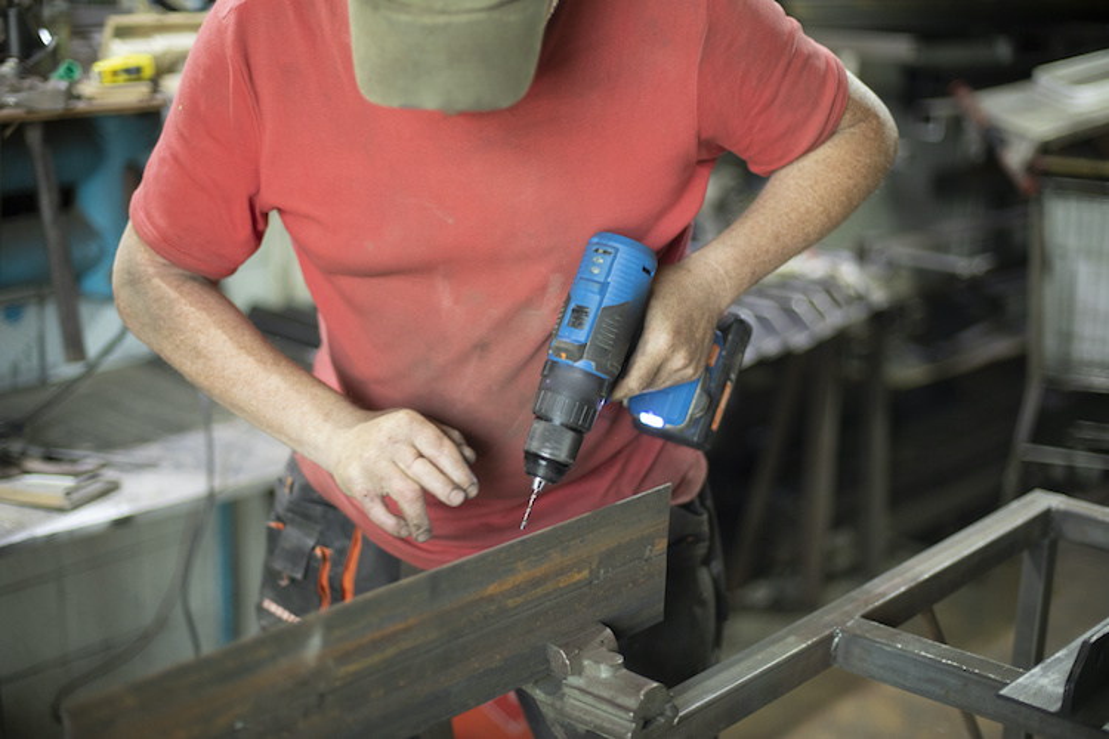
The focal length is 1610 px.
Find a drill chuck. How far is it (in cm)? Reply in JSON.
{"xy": [562, 419], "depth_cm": 129.5}
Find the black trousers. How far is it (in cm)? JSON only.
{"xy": [360, 568], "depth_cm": 152.8}
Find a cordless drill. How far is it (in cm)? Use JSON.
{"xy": [606, 356], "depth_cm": 130.2}
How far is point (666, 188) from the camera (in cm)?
138.6
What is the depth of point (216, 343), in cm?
138.6
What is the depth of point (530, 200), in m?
1.347
